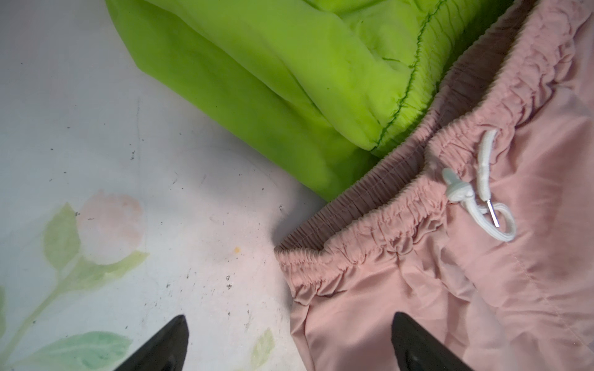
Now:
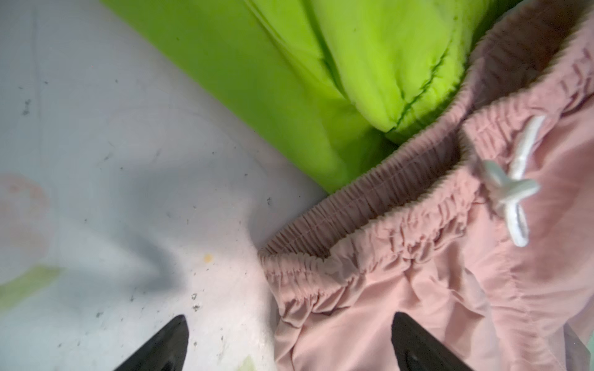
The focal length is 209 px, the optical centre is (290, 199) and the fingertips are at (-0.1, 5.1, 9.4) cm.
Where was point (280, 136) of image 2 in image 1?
[285, 160]
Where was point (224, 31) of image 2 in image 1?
[244, 97]
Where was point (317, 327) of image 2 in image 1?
[321, 307]
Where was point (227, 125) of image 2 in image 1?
[249, 154]
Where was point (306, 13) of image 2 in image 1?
[295, 81]
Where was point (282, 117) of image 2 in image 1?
[286, 147]
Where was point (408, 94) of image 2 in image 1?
[382, 121]
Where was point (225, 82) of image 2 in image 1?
[246, 128]
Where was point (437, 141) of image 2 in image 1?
[408, 155]
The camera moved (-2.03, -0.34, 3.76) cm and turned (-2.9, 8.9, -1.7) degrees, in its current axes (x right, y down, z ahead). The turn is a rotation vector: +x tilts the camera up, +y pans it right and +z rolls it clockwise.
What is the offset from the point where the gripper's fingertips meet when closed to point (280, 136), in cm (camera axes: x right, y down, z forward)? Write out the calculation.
Match in image 1: (285, 160)
Lens distortion: small
With the camera's turn undone = (285, 160) rotated by (2.9, -8.9, 1.7) degrees = (253, 148)
Disparity in x = 253 - 280 = -27 px
Pixels from centre = 253 - 290 = -37 px
Depth = (focal length * move right - pixels from centre * move ahead) / disparity = (209 * (-2.03) - (-37) * 3.76) / (-27) = (-424.27 - (-139.12)) / (-27) = -285.15 / (-27) = 10.6 cm
Right of the camera ≈ -0.5 cm
Down from the camera ≈ -3.0 cm
Offset = (right, down, depth) - fingertips = (-0.5, -3.0, 10.6) - (-0.1, 5.1, 9.4) = (-0.4, -8.1, 1.2) cm
Between the fingers? no
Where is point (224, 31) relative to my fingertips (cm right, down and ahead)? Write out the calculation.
Match in image 1: (244, 97)
Lens distortion: small
With the camera's turn undone = (244, 97) rotated by (2.9, -8.9, 1.7) degrees = (210, 76)
Disparity in y = 76 - 31 = 45 px
Pixels from centre = 76 - 199 = -123 px
Depth = (focal length * move down - pixels from centre * move ahead) / disparity = (209 * (-0.34) - (-123) * 3.76) / 45 = (-71.06 - (-462.48)) / 45 = 391.42 / 45 = 8.7 cm
Right of the camera ≈ -2.7 cm
Down from the camera ≈ -6.6 cm
Offset = (right, down, depth) - fingertips = (-2.7, -6.6, 8.7) - (-0.1, 5.1, 9.4) = (-2.6, -11.7, -0.7) cm
Between the fingers? no
